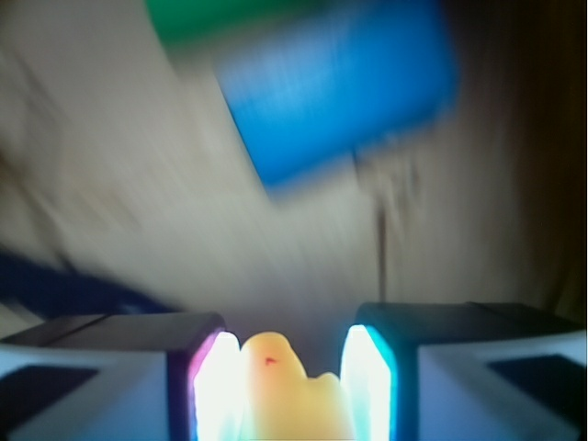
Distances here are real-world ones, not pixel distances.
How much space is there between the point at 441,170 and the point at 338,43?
0.170 feet

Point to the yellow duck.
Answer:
(280,390)

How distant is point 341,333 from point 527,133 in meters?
0.091

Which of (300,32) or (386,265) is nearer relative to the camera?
(300,32)

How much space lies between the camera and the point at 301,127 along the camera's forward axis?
0.081 meters

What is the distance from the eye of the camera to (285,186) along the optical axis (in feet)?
0.310

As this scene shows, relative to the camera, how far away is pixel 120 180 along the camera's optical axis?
0.310 ft

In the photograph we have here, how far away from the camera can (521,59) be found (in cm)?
9.1

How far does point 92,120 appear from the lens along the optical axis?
0.094m

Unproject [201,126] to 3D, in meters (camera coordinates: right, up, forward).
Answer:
(-0.025, 0.031, 0.095)

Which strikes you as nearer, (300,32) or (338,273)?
(300,32)

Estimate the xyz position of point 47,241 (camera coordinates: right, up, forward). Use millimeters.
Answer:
(-74, -5, 93)

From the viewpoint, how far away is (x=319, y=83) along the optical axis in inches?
3.11

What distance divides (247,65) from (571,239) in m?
0.116

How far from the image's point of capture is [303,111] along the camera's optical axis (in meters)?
0.080

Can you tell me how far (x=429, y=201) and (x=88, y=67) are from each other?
11.9 centimetres

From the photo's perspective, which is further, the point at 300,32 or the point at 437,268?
the point at 437,268

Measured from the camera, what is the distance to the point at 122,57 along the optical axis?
9.3cm
